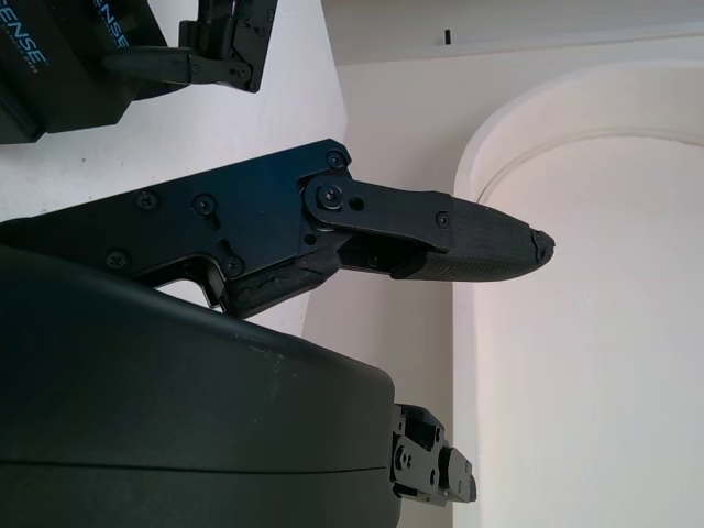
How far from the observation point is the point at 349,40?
1.519m

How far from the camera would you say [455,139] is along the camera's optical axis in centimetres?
117.1

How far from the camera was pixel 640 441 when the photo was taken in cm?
69.8

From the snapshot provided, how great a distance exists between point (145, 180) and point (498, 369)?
67.9 centimetres

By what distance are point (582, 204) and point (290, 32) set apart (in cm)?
72.1

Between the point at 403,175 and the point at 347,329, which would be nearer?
the point at 347,329

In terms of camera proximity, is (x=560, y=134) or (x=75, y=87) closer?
(x=75, y=87)

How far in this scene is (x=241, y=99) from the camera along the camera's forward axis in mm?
495

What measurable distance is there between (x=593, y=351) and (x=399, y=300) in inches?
15.09

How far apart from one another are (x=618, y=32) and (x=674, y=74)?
1.433 ft

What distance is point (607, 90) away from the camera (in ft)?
3.239

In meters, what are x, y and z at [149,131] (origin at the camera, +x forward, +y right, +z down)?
(0.348, -0.172, -0.108)

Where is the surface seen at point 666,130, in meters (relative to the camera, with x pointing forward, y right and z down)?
(1.016, 0.724, -0.320)

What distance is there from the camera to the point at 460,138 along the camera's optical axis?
1169mm

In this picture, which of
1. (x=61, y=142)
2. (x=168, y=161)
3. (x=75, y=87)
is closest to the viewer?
(x=75, y=87)

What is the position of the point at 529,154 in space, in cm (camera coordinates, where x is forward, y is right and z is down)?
(106.8, 41.8, -27.4)

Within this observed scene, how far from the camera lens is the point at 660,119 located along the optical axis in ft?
3.288

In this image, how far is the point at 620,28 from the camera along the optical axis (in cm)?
127.8

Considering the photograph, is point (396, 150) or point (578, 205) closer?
point (578, 205)

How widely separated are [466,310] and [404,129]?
2.212ft

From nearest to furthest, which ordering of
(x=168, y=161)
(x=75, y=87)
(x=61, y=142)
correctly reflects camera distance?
(x=75, y=87), (x=61, y=142), (x=168, y=161)

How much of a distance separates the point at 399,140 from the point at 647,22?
826mm

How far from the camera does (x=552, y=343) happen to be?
81.0cm
